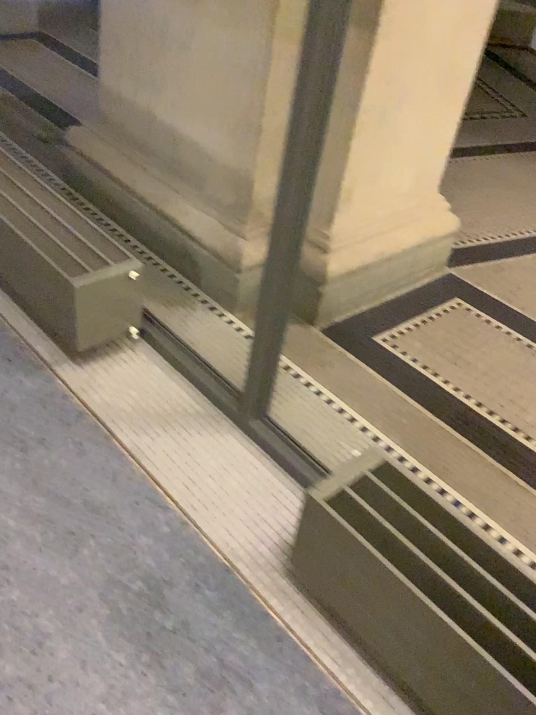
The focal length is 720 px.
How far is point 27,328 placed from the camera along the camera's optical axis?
200cm

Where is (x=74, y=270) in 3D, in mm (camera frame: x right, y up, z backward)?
(-484, 217, -1788)

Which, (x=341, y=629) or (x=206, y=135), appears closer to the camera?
(x=341, y=629)

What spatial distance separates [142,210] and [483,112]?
2570 millimetres

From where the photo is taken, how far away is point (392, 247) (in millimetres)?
2313

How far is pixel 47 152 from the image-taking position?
295 cm

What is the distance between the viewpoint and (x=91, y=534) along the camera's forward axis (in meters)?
1.50

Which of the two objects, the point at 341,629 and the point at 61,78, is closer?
the point at 341,629

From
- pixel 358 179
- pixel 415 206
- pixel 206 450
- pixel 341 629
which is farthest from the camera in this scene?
pixel 415 206

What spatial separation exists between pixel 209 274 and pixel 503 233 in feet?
4.22

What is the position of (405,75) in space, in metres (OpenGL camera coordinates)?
(0.38, 0.78, -1.95)

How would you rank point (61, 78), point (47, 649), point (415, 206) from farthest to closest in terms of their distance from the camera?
point (61, 78) > point (415, 206) > point (47, 649)

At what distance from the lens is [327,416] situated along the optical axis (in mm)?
1942

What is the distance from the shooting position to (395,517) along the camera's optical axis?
1.29 metres

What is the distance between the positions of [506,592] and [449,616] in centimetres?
12

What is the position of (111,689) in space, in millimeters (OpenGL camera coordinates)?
(-270, -574, -1262)

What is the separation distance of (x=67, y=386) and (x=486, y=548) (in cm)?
110

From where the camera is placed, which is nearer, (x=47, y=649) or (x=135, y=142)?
(x=47, y=649)

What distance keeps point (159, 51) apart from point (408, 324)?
1164mm

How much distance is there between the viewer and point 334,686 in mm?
1322

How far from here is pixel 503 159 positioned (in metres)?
3.63

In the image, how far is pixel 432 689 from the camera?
124 centimetres

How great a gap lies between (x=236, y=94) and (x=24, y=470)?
3.93 ft
